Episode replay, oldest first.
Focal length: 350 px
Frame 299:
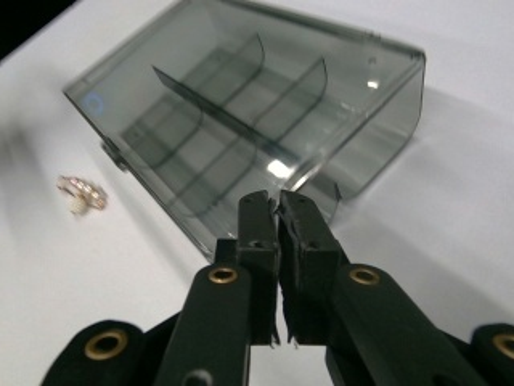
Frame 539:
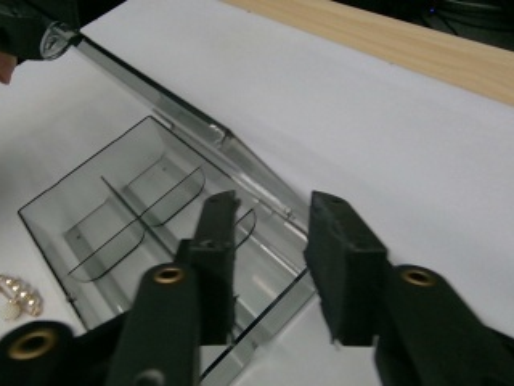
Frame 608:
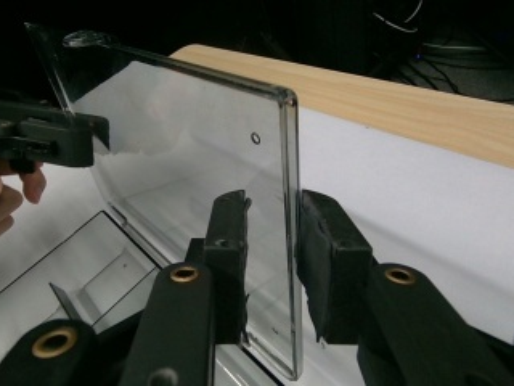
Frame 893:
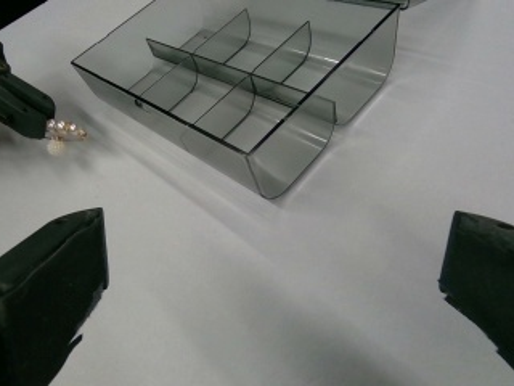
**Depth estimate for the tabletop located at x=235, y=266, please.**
About 171 millimetres.

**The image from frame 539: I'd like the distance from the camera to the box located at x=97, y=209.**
The box located at x=97, y=209 sits about 288 millimetres away.

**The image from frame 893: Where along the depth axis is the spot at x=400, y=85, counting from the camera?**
215 millimetres, roughly.

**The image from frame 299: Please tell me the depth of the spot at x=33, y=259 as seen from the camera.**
Depth: 236 millimetres.

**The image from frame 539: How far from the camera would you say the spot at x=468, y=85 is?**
It's roughly 336 millimetres from the lens.

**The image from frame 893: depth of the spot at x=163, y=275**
About 178 millimetres.

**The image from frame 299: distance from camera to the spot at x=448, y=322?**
137 millimetres from the camera.

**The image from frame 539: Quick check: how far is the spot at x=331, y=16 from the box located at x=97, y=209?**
It comes to 361 millimetres.

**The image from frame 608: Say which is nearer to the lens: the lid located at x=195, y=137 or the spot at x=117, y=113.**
The lid located at x=195, y=137, it seems.

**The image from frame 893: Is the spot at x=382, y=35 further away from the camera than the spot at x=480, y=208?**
yes

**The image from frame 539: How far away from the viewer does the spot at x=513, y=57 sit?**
Depth: 347 millimetres.

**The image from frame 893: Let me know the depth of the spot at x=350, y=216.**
It's roughly 172 millimetres from the lens.

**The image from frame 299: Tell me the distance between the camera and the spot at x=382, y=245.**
I'd say 161 millimetres.

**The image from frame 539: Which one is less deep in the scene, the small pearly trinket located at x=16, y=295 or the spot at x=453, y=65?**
Should be the small pearly trinket located at x=16, y=295.

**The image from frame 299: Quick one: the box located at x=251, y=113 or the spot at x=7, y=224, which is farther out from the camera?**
It's the spot at x=7, y=224.

